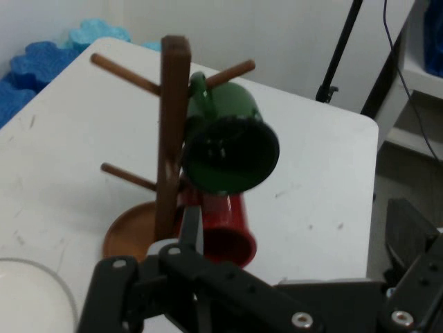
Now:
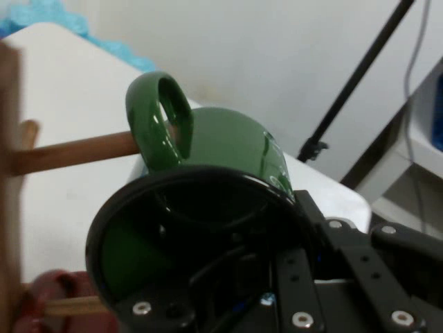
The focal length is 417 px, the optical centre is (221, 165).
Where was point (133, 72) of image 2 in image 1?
hidden
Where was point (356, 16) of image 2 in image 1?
out of view
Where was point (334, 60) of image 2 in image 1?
[329, 17]
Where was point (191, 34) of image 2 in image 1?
[205, 22]
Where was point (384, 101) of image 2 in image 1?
[378, 43]
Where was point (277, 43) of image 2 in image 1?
[279, 14]
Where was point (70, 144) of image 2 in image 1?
[214, 79]
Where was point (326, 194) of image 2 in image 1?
[341, 121]
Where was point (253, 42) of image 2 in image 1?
[258, 18]
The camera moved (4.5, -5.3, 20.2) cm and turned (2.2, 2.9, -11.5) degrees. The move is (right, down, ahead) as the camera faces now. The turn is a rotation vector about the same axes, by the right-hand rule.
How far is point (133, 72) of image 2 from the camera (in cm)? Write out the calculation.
In image 1: hidden, so can't triangulate
Depth ≈ 64.7 cm
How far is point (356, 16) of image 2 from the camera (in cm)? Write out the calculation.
In image 1: out of view, so can't triangulate
Depth ≈ 87.1 cm
